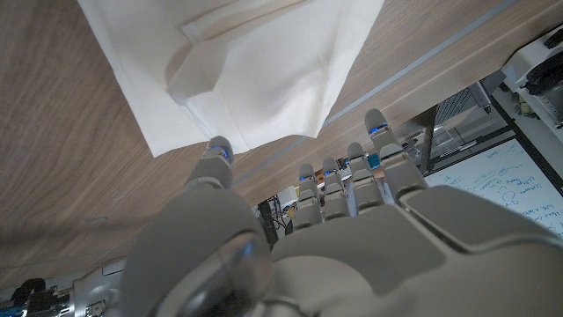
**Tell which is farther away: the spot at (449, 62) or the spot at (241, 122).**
The spot at (449, 62)

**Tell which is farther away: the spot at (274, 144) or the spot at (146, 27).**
The spot at (274, 144)

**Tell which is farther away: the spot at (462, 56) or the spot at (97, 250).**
The spot at (97, 250)

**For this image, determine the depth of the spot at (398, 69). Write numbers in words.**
Three hundred sixteen millimetres

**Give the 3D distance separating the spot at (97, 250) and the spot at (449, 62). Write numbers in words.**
Nine hundred forty millimetres

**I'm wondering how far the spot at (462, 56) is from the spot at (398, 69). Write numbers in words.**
One hundred fifty millimetres

